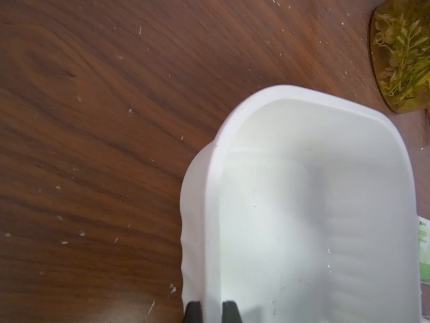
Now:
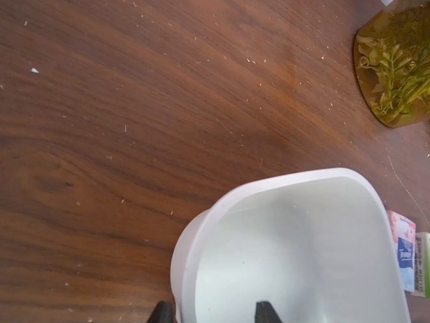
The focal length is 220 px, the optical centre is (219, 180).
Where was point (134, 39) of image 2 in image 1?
out of view
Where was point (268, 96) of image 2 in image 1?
[288, 45]
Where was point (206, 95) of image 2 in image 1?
[229, 23]
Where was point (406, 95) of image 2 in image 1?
[416, 78]
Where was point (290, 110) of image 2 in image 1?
[308, 66]
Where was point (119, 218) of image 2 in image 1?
[125, 128]
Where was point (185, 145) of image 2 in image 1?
[202, 70]
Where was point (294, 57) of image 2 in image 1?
[316, 14]
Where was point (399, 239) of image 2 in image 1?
hidden
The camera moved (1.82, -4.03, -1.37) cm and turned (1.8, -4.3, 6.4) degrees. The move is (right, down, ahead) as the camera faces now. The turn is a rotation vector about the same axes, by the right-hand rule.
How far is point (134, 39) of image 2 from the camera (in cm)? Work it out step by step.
In image 1: out of view, so can't triangulate
Depth by eye ≈ 16.0 cm
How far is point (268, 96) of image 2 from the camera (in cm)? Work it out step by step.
In image 1: (288, 45)
Lens distortion: small, but non-square pixels can throw off triangulation
Depth by eye ≈ 21.4 cm
